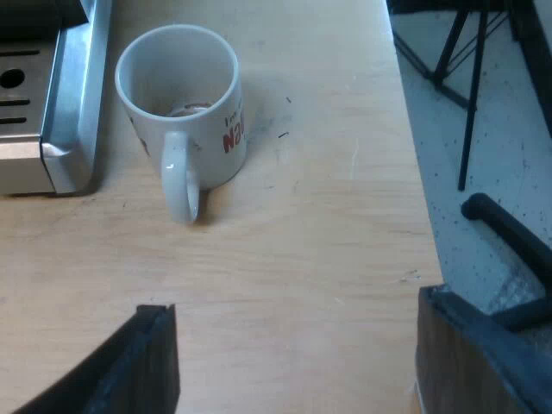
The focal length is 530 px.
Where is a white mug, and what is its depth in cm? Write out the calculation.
Pixel: (177, 75)
Edges: (157, 29), (224, 182)
Apparent size = √((224 - 157)² + (182 - 29)²) = 167 px
Actual size ≈ 12.2 cm
Depth = focal length · actual size / apparent size = 530 · 12.2 / 167 = 38.7 cm
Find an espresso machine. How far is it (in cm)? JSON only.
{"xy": [53, 39], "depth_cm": 41.6}
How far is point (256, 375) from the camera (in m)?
0.36
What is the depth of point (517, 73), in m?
1.45
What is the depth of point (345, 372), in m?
0.36
